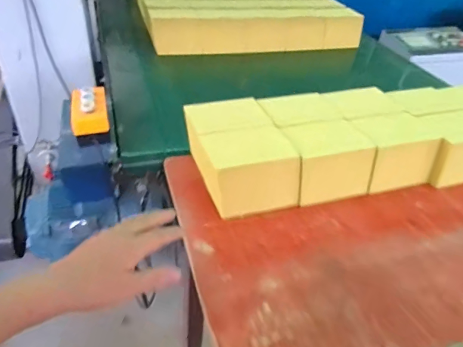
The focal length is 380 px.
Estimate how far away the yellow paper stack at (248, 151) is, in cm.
77.8
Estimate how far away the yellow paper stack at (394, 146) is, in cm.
83.2
